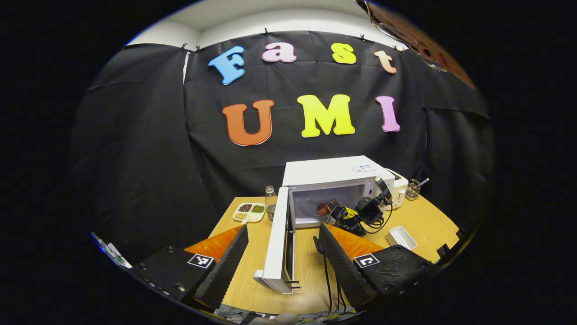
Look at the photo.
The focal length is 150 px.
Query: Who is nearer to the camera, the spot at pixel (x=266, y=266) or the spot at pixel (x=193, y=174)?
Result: spot at pixel (x=266, y=266)
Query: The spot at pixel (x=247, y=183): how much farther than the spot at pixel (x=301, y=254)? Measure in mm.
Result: 434
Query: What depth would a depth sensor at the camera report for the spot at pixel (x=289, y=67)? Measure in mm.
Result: 678
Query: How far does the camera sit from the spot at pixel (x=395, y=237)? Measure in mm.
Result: 361
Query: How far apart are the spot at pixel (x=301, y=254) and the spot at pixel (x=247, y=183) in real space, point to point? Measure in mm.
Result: 560
